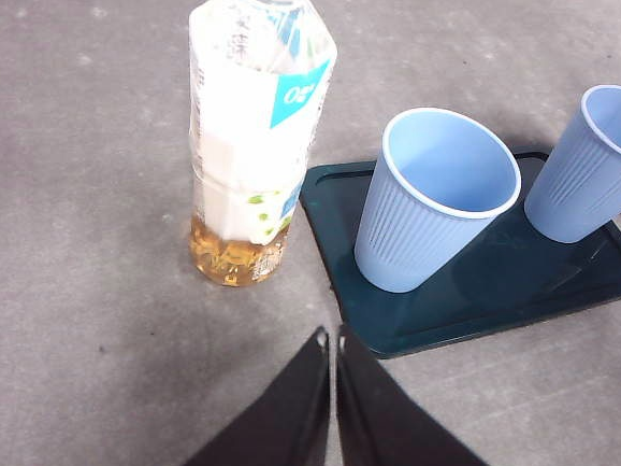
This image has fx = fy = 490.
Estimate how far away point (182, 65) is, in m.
0.432
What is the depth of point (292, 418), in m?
0.080
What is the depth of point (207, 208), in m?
0.256
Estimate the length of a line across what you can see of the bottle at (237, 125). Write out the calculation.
Actual span ≈ 5.5 cm
Edge pixels: (190, 125), (316, 125)
Apparent span = 316 - 190 = 126 px
